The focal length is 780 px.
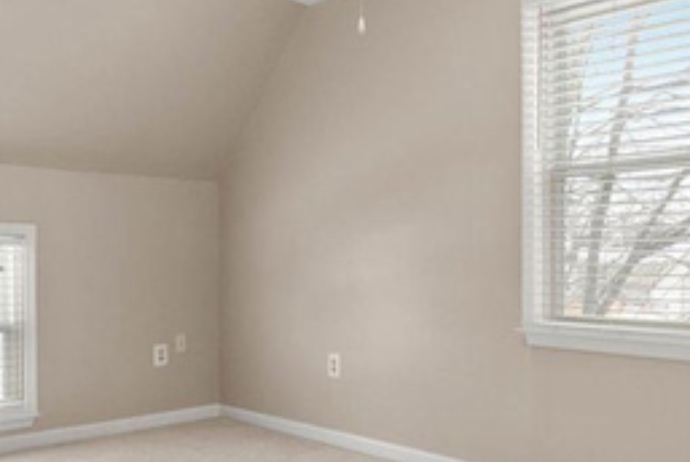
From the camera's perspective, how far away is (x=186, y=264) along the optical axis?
5.03 metres

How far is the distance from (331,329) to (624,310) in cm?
173

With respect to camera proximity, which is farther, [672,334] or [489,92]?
[489,92]

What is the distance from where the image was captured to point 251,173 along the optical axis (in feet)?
16.2

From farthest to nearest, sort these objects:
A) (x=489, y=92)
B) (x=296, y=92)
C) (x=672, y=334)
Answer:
(x=296, y=92) → (x=489, y=92) → (x=672, y=334)

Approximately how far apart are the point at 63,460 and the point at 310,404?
1360mm

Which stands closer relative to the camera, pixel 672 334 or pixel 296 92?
pixel 672 334

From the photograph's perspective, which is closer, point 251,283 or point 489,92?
point 489,92

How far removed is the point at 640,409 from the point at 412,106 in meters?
1.80

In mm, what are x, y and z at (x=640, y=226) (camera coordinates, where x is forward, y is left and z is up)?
(3041, -1142, 7)

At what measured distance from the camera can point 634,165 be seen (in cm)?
305

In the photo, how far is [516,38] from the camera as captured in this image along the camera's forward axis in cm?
348

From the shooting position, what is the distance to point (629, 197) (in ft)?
10.1

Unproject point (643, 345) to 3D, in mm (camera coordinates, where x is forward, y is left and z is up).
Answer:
(2988, -1147, -446)

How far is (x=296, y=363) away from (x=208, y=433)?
684 millimetres

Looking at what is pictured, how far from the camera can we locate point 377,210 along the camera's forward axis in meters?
4.09

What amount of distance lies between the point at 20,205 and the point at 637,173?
125 inches

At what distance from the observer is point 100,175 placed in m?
4.67

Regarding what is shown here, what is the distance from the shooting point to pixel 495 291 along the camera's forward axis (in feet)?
11.6

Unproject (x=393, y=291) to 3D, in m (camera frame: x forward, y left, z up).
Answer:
(4.00, -0.25, -0.32)

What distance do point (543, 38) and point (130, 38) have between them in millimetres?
2041

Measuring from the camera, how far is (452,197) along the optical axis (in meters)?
3.72

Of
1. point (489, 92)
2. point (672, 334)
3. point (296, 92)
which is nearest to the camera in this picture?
point (672, 334)
